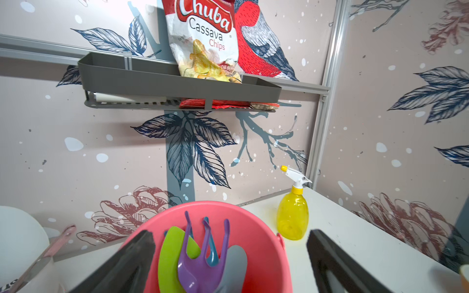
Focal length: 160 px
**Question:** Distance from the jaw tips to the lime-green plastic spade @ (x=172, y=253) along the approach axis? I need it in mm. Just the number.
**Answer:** 88

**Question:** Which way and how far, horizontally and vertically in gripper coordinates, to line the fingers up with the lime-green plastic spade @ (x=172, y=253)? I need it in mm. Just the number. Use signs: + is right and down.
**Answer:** -88, 162

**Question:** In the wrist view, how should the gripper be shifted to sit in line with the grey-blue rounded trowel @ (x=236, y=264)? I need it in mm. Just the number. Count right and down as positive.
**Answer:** 8, 208

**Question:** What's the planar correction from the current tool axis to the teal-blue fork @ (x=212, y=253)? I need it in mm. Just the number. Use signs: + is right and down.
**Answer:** -30, 169

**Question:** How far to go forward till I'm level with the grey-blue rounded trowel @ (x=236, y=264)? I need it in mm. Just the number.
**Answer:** 100

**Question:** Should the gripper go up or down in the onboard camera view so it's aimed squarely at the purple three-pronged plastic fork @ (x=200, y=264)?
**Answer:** down

